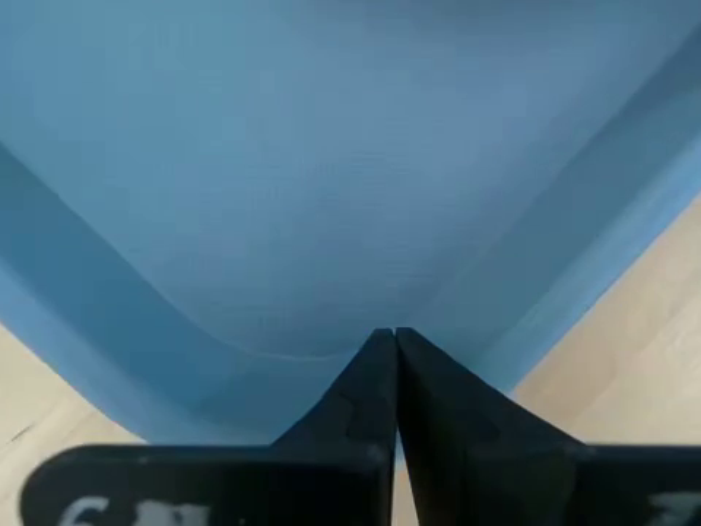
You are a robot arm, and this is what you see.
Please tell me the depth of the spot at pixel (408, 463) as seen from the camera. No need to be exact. The depth is 88 mm.
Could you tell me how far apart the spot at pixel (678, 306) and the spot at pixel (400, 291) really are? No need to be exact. Around 79 mm, point to point.
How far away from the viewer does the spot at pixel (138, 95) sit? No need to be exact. 112 mm or so.
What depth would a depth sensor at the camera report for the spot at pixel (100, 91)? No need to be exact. Somewhere near 111 mm.
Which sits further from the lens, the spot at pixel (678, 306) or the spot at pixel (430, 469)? The spot at pixel (678, 306) is further away.
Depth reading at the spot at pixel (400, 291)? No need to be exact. Looks like 121 mm.
